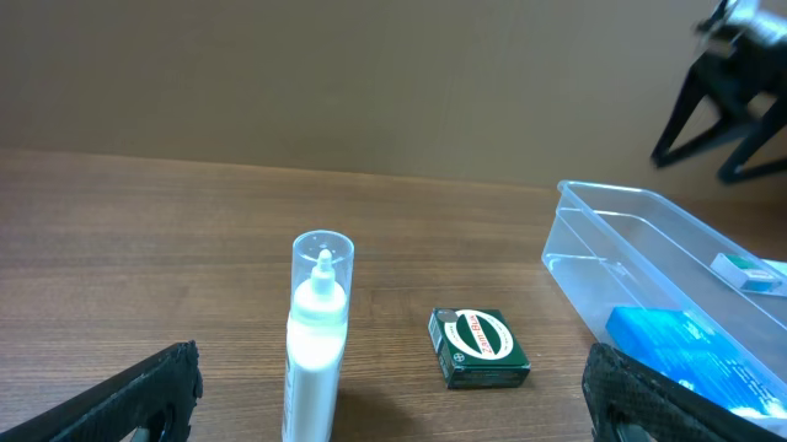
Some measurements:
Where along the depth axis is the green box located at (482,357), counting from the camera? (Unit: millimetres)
301

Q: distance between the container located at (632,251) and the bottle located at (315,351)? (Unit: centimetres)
28

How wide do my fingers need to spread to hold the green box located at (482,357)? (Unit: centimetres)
7

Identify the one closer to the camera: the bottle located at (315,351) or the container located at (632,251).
bottle

